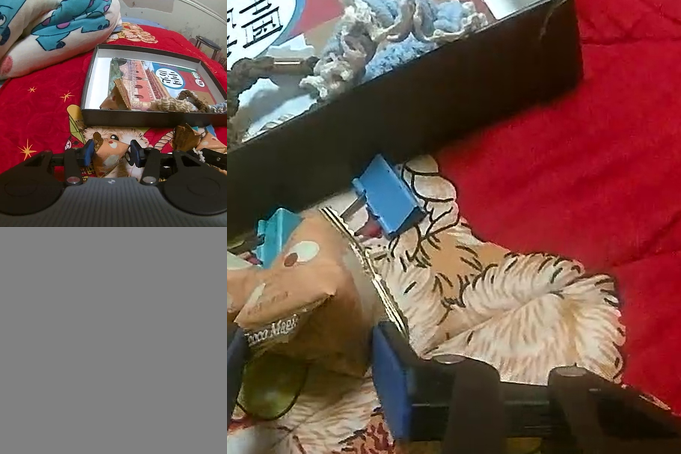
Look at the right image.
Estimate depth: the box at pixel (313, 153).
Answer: 7.4 in.
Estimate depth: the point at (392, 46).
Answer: 6.7 in.
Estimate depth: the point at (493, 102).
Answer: 7.6 in.
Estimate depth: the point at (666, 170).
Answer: 6.7 in.
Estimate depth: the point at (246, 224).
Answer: 8.0 in.
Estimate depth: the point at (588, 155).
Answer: 7.3 in.
